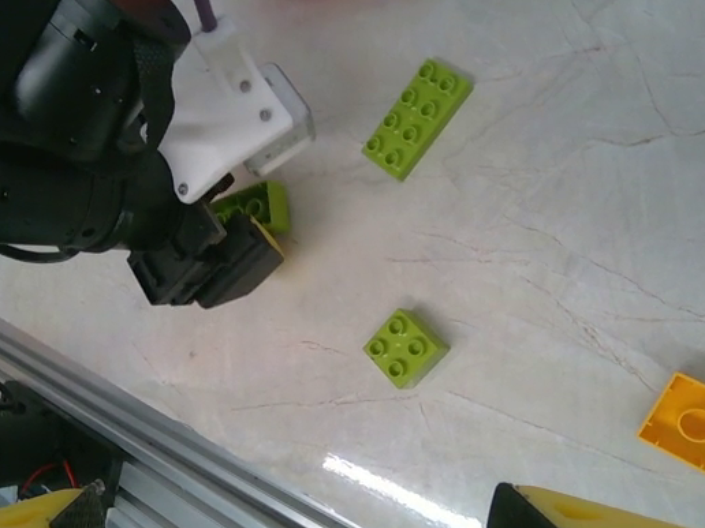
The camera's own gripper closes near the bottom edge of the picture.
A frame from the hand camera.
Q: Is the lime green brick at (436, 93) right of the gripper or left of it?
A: Right.
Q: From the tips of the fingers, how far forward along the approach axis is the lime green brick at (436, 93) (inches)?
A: About 10.0 inches.
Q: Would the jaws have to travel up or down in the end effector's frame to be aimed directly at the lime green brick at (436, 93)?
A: Up.
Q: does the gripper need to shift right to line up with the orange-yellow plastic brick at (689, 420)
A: Yes.
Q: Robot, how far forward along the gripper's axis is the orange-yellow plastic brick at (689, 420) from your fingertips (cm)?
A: About 10.4 centimetres.
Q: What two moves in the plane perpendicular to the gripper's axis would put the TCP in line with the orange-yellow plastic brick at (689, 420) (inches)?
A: Right: 6.3 inches, down: 2.4 inches.
